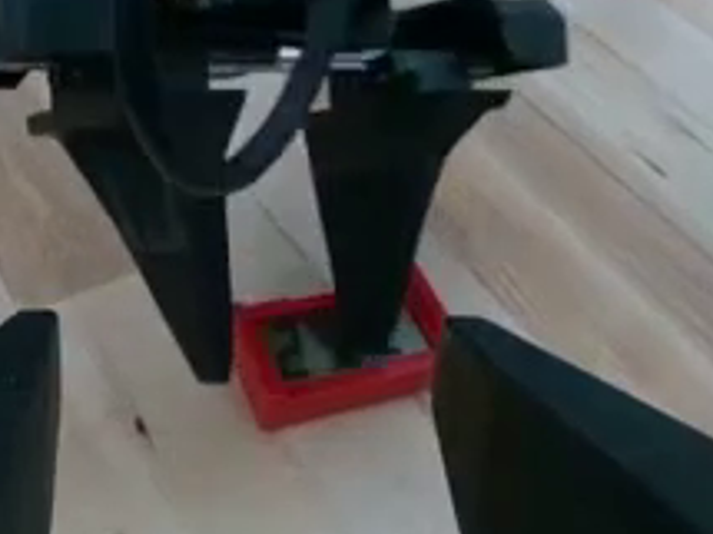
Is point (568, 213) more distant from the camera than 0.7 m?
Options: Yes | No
No
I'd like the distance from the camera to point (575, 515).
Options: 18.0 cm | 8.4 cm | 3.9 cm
8.4 cm
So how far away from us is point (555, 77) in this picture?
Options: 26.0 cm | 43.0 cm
43.0 cm
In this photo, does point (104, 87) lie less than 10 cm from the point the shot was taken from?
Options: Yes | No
No
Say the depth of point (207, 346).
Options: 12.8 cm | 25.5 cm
25.5 cm
